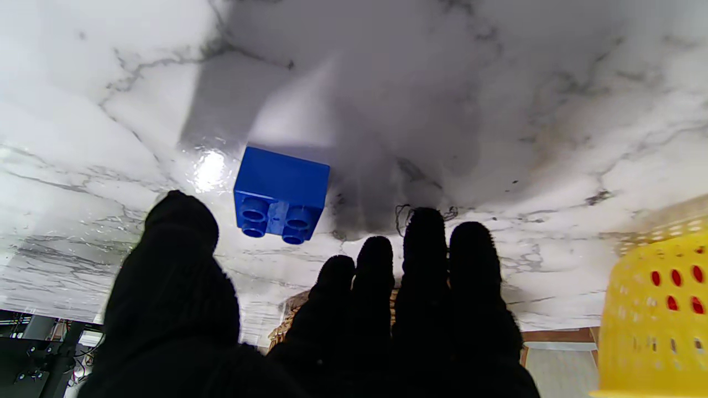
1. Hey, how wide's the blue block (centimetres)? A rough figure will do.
3 centimetres
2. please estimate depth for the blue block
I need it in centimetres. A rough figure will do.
11 centimetres
